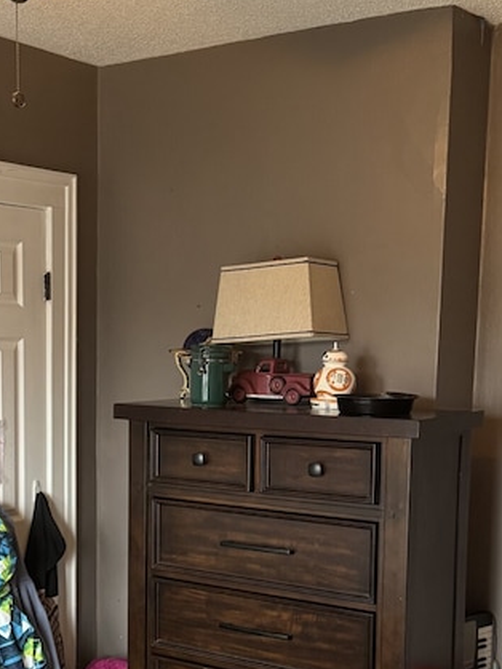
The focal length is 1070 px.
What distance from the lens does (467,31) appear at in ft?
10.6

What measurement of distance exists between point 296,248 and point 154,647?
51.4 inches

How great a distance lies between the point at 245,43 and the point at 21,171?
81 centimetres

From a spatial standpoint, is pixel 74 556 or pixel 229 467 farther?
pixel 74 556

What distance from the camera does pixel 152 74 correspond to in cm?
371

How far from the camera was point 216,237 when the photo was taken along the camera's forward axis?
141 inches

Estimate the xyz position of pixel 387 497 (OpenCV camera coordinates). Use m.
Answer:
(0.34, 0.41, 2.66)

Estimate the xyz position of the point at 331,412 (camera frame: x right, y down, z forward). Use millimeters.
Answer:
(217, 214, 2905)

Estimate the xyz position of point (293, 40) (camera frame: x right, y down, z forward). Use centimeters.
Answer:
(12, -89, 341)

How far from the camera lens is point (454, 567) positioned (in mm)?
2946

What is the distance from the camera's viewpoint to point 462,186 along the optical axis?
10.7ft

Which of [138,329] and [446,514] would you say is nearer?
[446,514]

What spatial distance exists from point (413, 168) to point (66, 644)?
1951 mm

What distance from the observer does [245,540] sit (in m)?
2.87

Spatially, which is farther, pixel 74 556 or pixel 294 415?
pixel 74 556

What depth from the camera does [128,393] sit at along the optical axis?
3.75 meters

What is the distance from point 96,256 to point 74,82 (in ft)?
1.93

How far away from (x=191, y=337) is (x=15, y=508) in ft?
2.62

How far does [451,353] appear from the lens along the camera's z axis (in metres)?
3.24

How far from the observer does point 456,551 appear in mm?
2948

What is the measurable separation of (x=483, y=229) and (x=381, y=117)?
0.47 m
